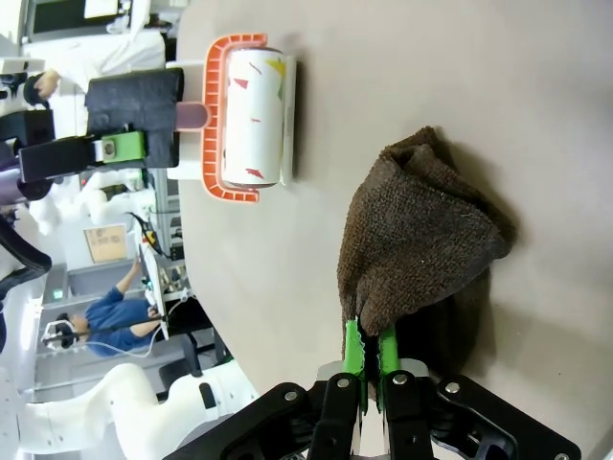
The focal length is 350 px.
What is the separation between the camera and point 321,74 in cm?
23.7

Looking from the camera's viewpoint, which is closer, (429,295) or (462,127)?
(429,295)

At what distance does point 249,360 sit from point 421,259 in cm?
43.0

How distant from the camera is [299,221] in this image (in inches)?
11.88

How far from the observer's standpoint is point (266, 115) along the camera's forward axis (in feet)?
0.787

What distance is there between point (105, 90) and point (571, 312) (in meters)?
0.335

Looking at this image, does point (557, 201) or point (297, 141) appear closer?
point (557, 201)

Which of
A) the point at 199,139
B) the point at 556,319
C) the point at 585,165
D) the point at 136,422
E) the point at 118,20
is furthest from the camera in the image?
the point at 118,20

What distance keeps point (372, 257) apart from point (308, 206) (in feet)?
0.480

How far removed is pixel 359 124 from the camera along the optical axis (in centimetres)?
21.5

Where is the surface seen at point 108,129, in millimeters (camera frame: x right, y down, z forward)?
(-157, -90, 246)

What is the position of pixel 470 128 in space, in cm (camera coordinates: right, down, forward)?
(8.0, -5.3, 14.7)

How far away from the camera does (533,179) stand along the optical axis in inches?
4.91

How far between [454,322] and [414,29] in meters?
0.161

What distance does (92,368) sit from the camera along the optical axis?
3.311 meters

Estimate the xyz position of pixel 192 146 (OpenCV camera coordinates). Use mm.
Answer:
(-91, -79, 275)

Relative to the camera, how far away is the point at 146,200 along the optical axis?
1.845 m

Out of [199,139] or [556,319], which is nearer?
[556,319]

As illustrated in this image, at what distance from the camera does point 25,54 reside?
3462 mm

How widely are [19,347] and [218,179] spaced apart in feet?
14.290

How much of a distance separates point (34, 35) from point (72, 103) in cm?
142.3

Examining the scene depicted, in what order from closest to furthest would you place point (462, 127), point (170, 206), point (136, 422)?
1. point (462, 127)
2. point (136, 422)
3. point (170, 206)

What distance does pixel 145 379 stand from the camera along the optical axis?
0.684 meters
